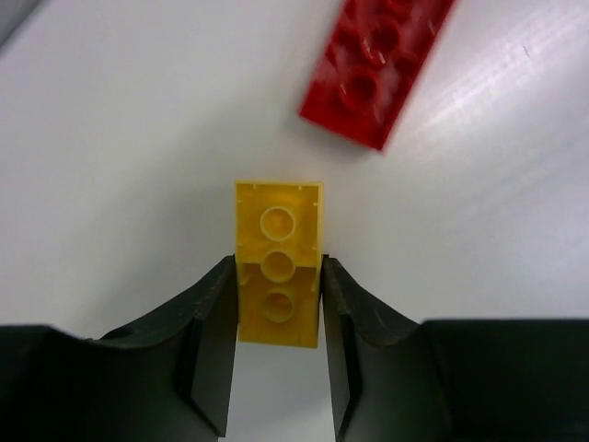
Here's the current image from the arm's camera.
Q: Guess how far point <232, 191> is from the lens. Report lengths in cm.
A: Looks like 14.6 centimeters.
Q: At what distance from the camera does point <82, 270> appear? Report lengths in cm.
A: Maybe 16.5 centimeters.
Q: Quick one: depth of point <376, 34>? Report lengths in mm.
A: Roughly 109 millimeters from the viewpoint.
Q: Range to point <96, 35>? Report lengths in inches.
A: The camera is 5.5 inches from point <96, 35>.
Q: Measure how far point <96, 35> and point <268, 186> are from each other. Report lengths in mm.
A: The distance is about 94 millimeters.
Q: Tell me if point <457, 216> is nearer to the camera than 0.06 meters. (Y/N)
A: N
